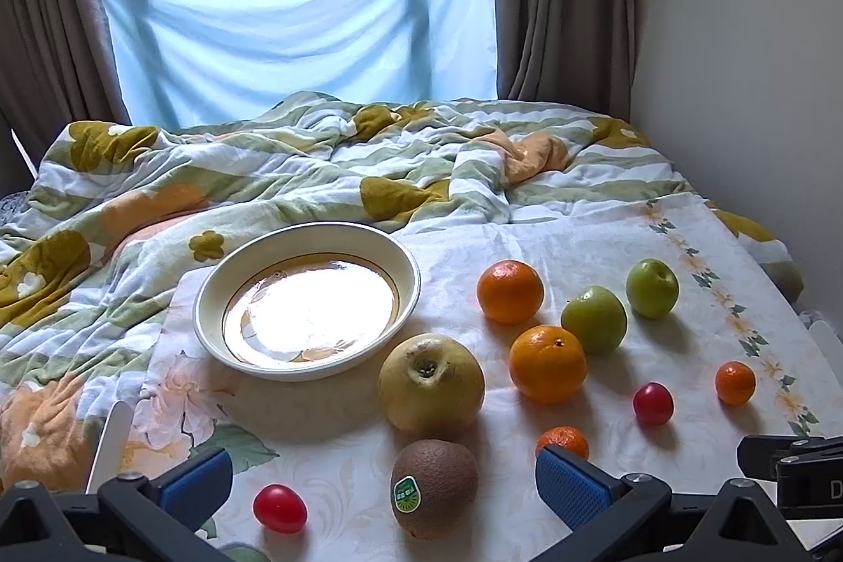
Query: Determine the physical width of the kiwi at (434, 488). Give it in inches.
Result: 1.9 inches
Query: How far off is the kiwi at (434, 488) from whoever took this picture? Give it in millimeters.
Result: 251 millimeters
